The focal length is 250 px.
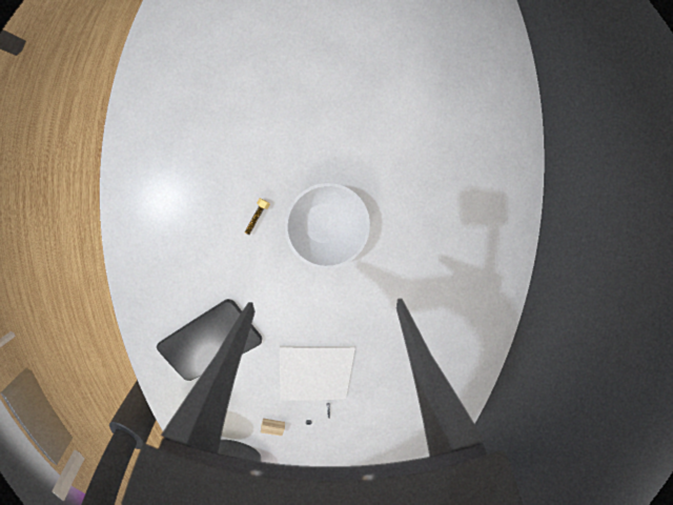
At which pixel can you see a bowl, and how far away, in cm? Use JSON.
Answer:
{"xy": [327, 225], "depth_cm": 28.1}

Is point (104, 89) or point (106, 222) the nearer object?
point (106, 222)

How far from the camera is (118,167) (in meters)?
0.217

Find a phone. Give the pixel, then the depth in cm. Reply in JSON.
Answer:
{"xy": [203, 340], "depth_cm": 27.9}

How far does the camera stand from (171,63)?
200mm

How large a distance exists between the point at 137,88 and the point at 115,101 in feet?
0.128

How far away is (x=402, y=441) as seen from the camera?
414 millimetres

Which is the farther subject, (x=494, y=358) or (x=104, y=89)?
(x=104, y=89)

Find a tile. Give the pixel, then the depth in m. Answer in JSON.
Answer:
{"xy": [314, 372], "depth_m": 0.322}

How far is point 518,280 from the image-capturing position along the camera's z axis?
1.208ft

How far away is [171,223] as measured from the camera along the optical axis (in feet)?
0.819

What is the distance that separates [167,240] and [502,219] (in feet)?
1.546

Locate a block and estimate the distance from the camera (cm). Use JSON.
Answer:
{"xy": [272, 427], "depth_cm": 32.3}

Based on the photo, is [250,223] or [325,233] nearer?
[250,223]

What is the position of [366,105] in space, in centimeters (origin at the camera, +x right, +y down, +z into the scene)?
(3.6, -17.4, 26.0)

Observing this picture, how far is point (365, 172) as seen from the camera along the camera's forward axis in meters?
0.279

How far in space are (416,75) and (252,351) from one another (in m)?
0.429

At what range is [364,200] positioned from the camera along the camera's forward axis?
28.6 cm

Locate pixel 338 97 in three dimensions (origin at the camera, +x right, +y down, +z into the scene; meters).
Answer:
(0.002, -0.181, 0.252)

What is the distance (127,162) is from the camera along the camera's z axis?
21.9 centimetres

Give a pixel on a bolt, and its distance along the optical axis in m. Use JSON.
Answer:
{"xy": [257, 215], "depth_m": 0.259}

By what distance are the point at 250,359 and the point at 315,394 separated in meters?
0.112
